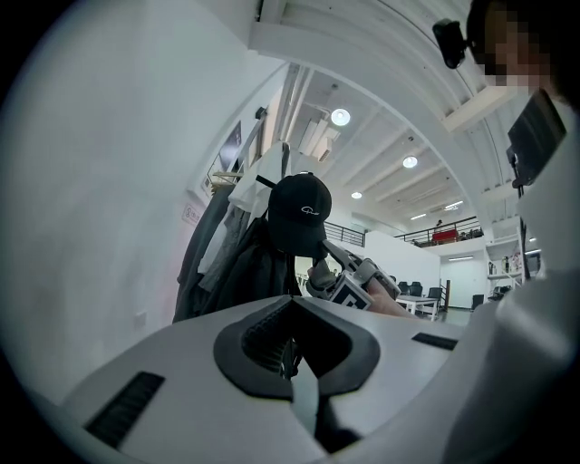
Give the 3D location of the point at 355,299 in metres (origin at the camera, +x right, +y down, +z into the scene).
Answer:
(0.092, 0.099, 0.172)

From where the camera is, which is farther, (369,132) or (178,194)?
(369,132)

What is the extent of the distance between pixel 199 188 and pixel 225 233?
549 mm

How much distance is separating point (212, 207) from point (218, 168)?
2.234ft

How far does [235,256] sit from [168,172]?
0.650 meters

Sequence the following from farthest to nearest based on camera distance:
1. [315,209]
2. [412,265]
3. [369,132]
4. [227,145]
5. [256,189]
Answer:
[412,265] > [369,132] > [227,145] > [256,189] > [315,209]

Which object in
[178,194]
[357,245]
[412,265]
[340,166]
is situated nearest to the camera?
[178,194]

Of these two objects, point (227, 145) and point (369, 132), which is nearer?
point (227, 145)

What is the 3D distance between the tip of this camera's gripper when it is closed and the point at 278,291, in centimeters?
15.8

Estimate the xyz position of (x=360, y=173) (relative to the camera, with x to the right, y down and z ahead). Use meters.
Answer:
(3.776, -3.104, 6.679)

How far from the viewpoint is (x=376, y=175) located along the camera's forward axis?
21.101 feet

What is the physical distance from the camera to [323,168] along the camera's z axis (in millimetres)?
6892

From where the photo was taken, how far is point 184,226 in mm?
821

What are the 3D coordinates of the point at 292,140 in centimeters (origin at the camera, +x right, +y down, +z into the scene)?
(5.8, -350.1, 473.1)

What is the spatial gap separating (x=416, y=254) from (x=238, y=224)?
7.402m

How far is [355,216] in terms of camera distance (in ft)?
28.180

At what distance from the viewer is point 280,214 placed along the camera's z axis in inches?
13.01

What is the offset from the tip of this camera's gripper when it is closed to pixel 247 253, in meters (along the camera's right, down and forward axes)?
(-0.100, -0.004, 0.175)

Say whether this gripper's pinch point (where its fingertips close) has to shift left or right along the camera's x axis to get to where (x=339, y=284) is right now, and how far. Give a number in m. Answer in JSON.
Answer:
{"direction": "right", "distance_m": 0.067}

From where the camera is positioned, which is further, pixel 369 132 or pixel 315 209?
pixel 369 132

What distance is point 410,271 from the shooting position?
15.856ft

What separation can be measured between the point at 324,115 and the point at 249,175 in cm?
458.9

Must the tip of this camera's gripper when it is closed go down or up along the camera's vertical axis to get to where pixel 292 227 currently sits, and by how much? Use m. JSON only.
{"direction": "up", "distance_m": 0.059}

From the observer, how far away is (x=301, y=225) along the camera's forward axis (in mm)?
326

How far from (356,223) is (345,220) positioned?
1051mm

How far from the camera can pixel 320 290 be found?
0.765 ft

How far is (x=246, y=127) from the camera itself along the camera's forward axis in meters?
1.329
